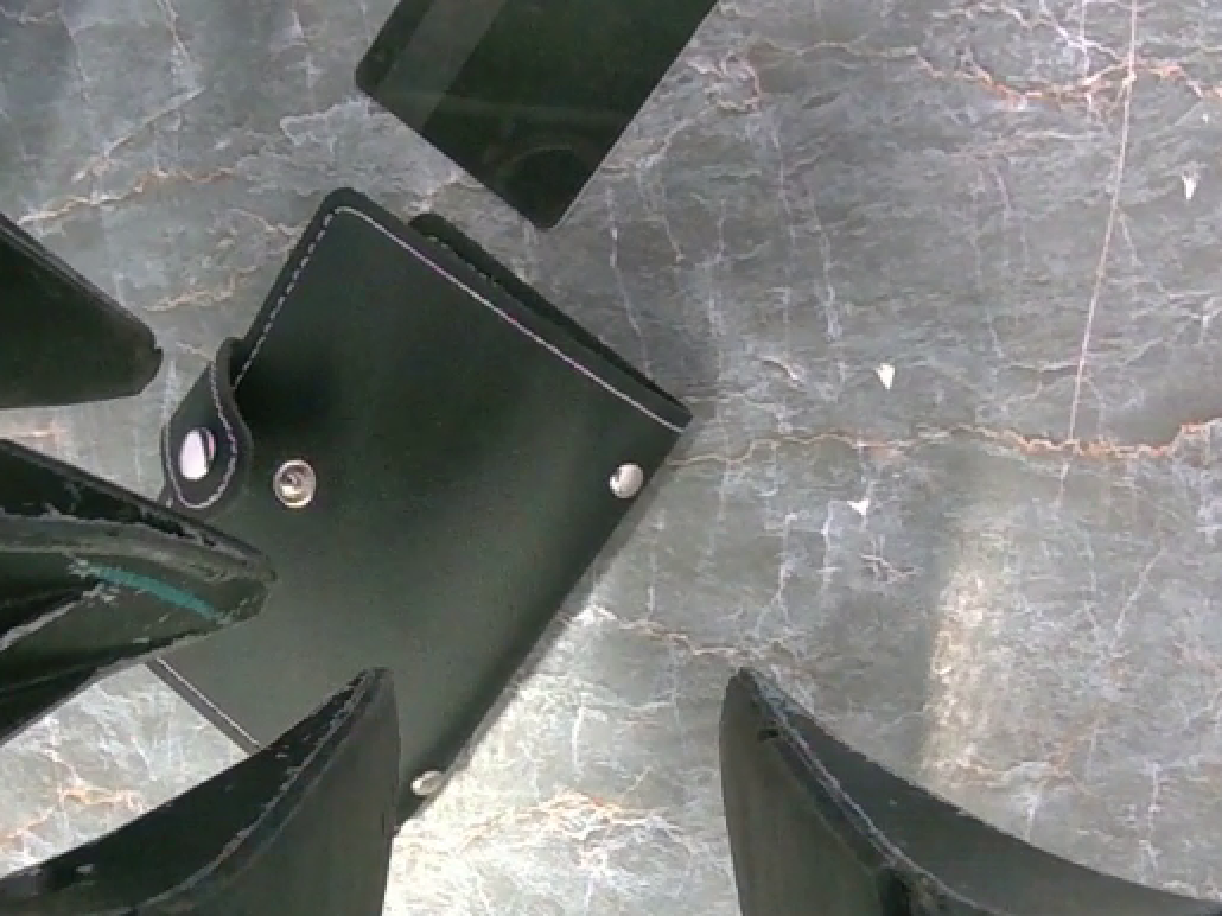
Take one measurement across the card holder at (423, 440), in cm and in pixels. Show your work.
Physical size ≈ 10.5 cm
Edges: (221, 724), (523, 287)
Size in pixels = √((523 − 221)² + (724 − 287)²) = 531 px
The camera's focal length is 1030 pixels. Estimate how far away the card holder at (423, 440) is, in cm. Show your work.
Depth = focal length × physical size ÷ size in pixels = 1030 × 10.5 ÷ 531 = 20.4 cm
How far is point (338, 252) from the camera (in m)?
0.193
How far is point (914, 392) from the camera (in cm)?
18.5
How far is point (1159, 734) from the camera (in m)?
0.180
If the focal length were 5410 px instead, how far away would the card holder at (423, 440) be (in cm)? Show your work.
Depth = focal length × physical size ÷ size in pixels = 5410 × 10.5 ÷ 531 = 107.0 cm
